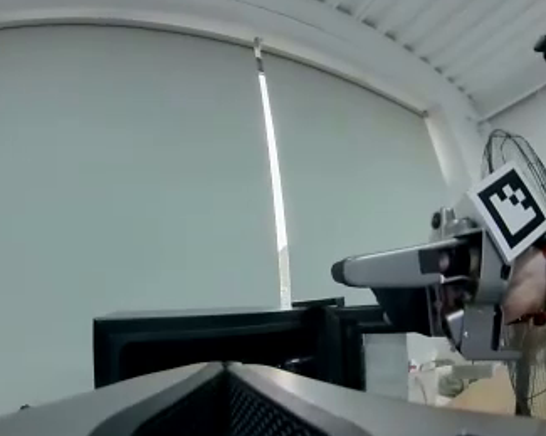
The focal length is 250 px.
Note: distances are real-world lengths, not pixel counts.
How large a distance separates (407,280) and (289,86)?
1554 mm

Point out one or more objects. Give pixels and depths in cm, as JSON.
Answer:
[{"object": "fridge", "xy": [214, 327], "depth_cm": 32.9}]

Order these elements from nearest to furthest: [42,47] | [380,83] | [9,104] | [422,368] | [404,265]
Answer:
[404,265] < [9,104] < [42,47] < [422,368] < [380,83]

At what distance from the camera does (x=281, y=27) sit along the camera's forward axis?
1461 mm

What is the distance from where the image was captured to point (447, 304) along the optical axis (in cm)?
22.3

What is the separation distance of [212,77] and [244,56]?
32.3cm

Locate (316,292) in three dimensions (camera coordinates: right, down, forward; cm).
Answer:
(20.9, 34.2, 116.0)

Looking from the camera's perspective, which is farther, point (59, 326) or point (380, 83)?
point (380, 83)

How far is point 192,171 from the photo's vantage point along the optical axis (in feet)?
3.401

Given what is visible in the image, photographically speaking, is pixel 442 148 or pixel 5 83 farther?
pixel 442 148

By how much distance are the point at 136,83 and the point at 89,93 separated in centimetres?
23.0

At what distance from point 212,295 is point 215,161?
58.7cm

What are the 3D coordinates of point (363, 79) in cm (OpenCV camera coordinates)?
(72.1, -105.6, 186.0)

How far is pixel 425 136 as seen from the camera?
85.85 inches

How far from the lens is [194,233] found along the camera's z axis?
96.3 cm

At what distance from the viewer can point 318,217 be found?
1286 mm

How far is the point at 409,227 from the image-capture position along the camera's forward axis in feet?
5.405

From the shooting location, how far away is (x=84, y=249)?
2.442ft
